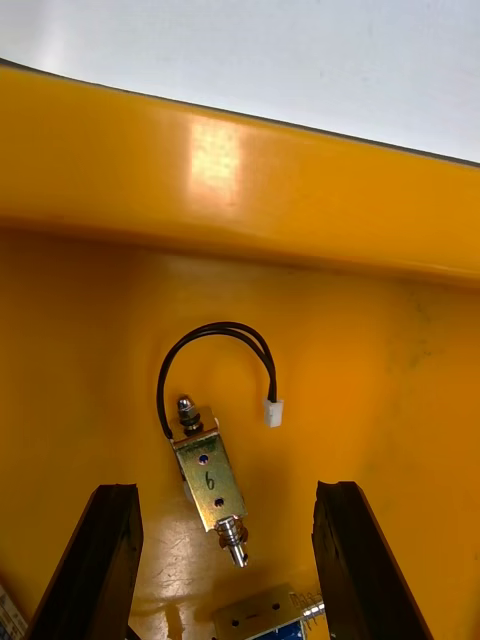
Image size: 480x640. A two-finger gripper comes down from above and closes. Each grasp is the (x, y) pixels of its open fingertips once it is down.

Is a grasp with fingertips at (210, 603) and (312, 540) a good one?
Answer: No

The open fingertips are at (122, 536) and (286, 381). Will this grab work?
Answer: No

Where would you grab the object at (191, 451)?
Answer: [[157, 500], [263, 447]]

